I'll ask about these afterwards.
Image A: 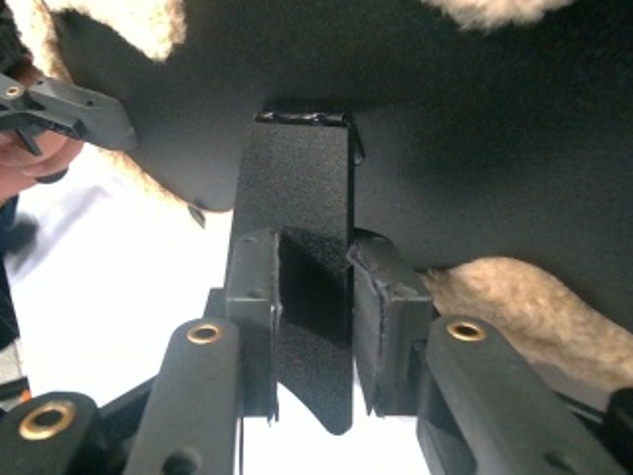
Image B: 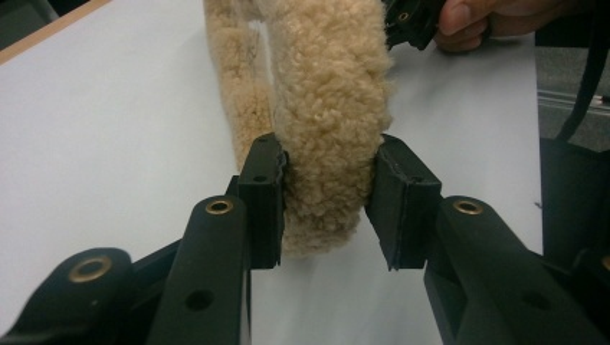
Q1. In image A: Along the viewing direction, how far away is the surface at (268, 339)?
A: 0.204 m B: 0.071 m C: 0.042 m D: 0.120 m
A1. B

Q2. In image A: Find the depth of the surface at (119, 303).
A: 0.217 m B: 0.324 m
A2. A

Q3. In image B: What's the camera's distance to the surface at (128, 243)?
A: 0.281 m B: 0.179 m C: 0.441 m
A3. B

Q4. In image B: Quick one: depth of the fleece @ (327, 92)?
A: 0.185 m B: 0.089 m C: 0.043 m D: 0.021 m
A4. B

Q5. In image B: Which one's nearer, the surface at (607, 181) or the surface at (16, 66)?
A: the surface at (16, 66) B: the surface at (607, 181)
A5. B

